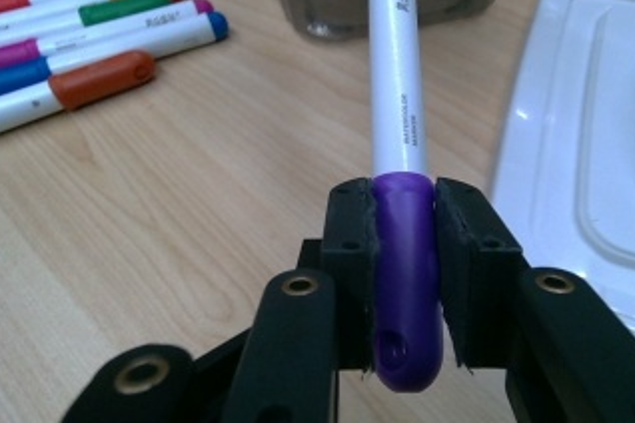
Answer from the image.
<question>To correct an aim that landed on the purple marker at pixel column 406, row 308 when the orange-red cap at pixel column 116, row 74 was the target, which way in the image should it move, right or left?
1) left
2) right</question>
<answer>1) left</answer>
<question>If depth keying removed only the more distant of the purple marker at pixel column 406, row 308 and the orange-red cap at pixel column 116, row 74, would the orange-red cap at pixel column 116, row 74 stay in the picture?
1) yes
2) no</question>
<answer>2) no</answer>
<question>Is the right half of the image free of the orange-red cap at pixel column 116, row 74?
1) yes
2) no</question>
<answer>1) yes</answer>
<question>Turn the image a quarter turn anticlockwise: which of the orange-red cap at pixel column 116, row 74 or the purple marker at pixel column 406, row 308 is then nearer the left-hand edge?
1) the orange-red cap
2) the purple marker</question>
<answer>1) the orange-red cap</answer>
